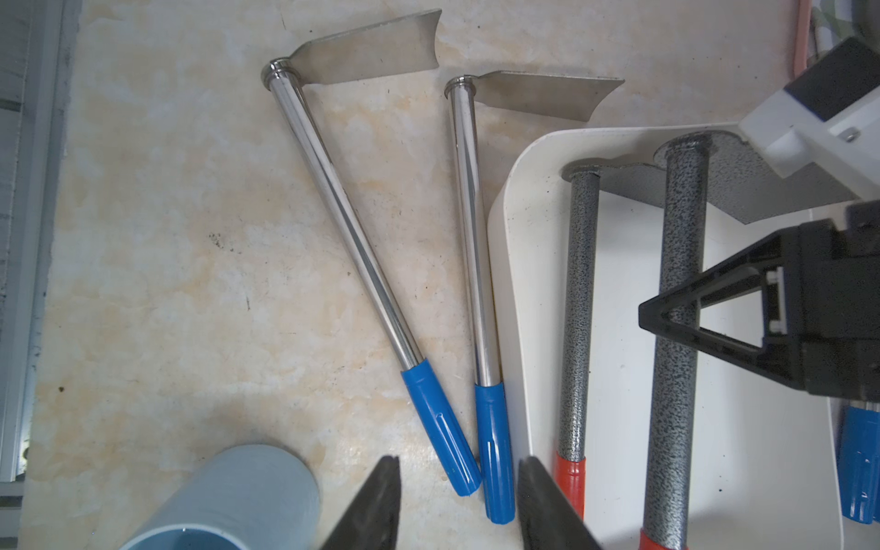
### Taking the blade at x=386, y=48 as the fixed target, in which direction, right or left, must the speckled rough-coated shaft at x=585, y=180 travel within the frame?
1) right
2) left
2

### If the camera-carrying gripper advances 26 cm, do the fingertips travel past the point even with the speckled rough-coated shaft?
1) No
2) Yes
2

### Picture the gripper moving 50 cm forward the way it points: would its fingertips end up past the blade?
1) Yes
2) No
1

